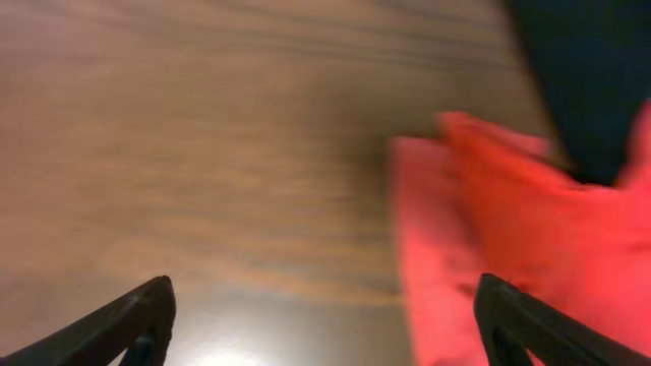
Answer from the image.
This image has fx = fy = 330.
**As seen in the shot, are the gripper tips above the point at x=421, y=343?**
Yes.

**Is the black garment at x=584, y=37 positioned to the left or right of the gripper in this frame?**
Right, as far as I can tell.

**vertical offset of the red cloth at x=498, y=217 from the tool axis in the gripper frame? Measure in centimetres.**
Move the gripper 4.6 centimetres down.

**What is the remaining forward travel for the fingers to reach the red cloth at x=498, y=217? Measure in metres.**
Close to 0.127 metres.

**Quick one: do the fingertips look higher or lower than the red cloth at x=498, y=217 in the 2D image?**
The fingertips are lower in the 2D image.

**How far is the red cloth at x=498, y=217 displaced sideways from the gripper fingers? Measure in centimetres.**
Looks like 12.2 centimetres right.

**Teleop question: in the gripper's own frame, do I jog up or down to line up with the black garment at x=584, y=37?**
Shift up.

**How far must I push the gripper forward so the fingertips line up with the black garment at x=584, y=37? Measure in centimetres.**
About 20.1 centimetres.

